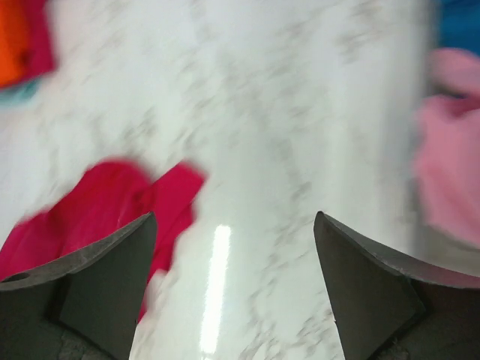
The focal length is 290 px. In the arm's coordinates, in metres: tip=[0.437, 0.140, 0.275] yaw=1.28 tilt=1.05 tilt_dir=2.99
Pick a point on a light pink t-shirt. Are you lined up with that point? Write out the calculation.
Light pink t-shirt: at (450, 165)
Spot straight below the gripper: (283, 226)
Gap right in the picture ≈ 0.164 m
Gap up in the picture ≈ 0.051 m
Picture right, in the arm's axes = (cos(yaw), sin(yaw)) = (cos(1.28), sin(1.28)) = (0.287, 0.958)
Picture up, in the arm's axes = (-sin(yaw), cos(yaw)) = (-0.958, 0.287)
Move = gap right · picture right + gap up · picture up = 0.164 · (0.287, 0.958) + 0.051 · (-0.958, 0.287) = (-0.002, 0.172) m
New position = tip + move = (0.437, 0.140) + (-0.002, 0.172) = (0.435, 0.312) m
Distance to move = √((-0.002)² + 0.172²) = 0.172 m
Lined up (within 0.02 m)? 0.172 ≥ 0.02, so no
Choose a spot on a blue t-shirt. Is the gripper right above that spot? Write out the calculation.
Blue t-shirt: at (459, 22)
Spot straight below the gripper: (283, 226)
Gap right in the picture ≈ 0.212 m
Gap up in the picture ≈ 0.224 m
Picture right, in the arm's axes = (cos(yaw), sin(yaw)) = (cos(1.28), sin(1.28)) = (0.287, 0.958)
Picture up, in the arm's axes = (-sin(yaw), cos(yaw)) = (-0.958, 0.287)
Move = gap right · picture right + gap up · picture up = 0.212 · (0.287, 0.958) + 0.224 · (-0.958, 0.287) = (-0.154, 0.267) m
New position = tip + move = (0.437, 0.140) + (-0.154, 0.267) = (0.283, 0.407) m
Distance to move = √((-0.154)² + 0.267²) = 0.308 m
Lined up (within 0.02 m)? 0.308 ≥ 0.02, so no
